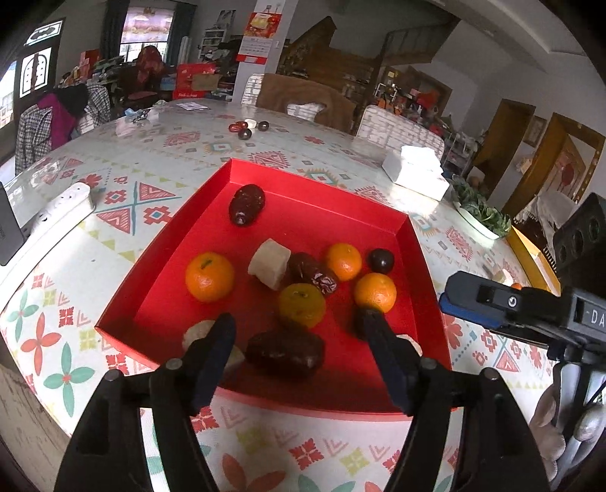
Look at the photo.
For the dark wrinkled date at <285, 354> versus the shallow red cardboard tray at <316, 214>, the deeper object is the shallow red cardboard tray.
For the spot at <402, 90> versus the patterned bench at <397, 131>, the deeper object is the spot at <402, 90>.
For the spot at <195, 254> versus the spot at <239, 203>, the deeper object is the spot at <239, 203>.
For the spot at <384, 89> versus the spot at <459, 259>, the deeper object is the spot at <384, 89>.
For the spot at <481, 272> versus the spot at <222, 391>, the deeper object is the spot at <481, 272>.
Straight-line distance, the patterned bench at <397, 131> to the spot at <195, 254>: 956 mm.
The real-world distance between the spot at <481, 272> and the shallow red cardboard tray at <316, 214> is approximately 300 mm.
